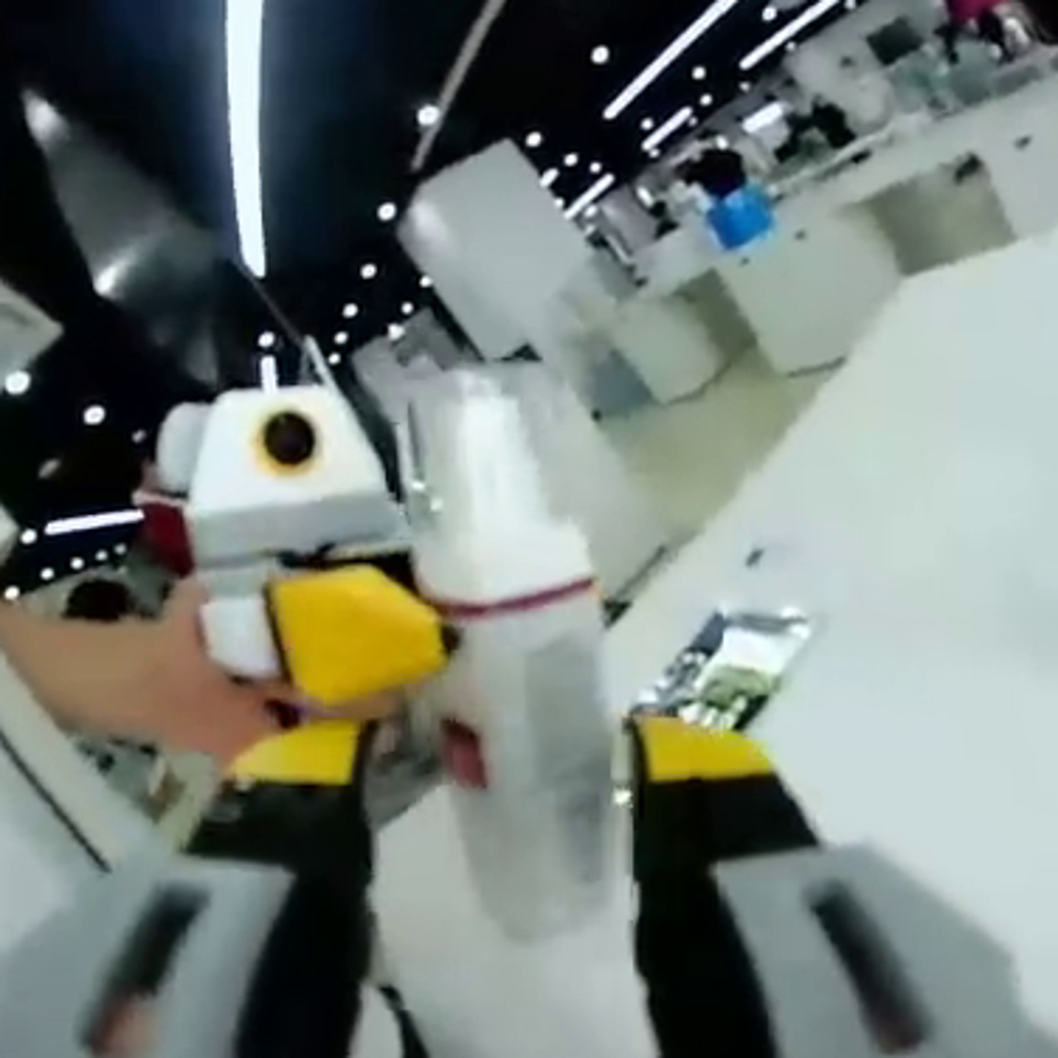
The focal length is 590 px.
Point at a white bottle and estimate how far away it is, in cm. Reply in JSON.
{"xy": [507, 566], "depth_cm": 9.3}
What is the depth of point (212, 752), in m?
0.222
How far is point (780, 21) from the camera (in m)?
3.607
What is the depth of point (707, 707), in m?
0.392
